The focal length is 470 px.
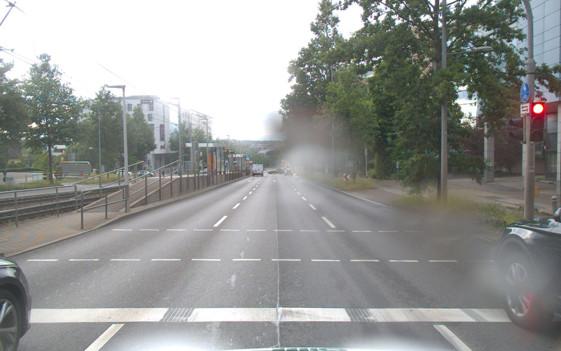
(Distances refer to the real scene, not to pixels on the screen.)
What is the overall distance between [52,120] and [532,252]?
197 ft

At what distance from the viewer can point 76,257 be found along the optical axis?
27.7 feet

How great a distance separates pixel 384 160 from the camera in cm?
5219

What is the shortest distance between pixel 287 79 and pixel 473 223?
37879 millimetres

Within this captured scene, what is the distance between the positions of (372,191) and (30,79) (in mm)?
40469

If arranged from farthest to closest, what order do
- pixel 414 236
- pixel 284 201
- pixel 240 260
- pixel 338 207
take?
pixel 284 201
pixel 338 207
pixel 414 236
pixel 240 260

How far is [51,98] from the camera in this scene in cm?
5280

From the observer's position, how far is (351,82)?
47254mm

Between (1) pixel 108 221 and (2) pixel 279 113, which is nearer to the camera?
(1) pixel 108 221

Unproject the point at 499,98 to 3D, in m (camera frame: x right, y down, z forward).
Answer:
(6.73, -2.22, 14.81)

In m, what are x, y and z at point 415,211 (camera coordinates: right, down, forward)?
(4.61, 1.33, 16.75)

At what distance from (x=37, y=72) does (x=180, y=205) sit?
42.0 m

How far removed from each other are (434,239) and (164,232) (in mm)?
6548

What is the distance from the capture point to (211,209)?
18.5m

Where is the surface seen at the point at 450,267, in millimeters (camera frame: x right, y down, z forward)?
(2705, 1476, 7714)

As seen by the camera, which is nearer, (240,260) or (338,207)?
(240,260)

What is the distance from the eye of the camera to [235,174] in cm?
6240

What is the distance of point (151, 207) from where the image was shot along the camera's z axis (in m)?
17.9

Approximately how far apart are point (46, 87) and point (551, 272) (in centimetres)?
5759

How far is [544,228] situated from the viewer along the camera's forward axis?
450 centimetres

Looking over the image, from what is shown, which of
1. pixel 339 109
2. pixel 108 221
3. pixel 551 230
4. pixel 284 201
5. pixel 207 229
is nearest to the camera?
pixel 551 230

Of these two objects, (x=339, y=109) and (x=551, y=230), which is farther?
(x=339, y=109)

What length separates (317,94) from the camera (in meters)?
44.4
